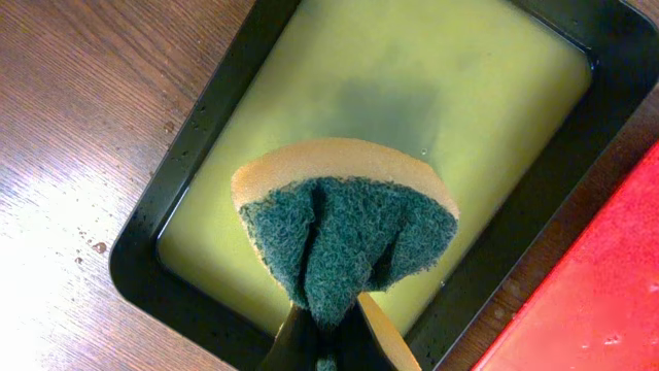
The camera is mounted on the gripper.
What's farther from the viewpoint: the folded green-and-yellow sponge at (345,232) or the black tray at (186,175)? black tray
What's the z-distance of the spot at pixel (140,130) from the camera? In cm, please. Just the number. 21
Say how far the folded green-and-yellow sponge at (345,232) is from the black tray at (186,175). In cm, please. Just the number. 16
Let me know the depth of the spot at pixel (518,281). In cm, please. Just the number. 22
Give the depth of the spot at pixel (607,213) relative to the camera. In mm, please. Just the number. 211
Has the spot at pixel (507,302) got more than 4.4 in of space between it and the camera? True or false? true
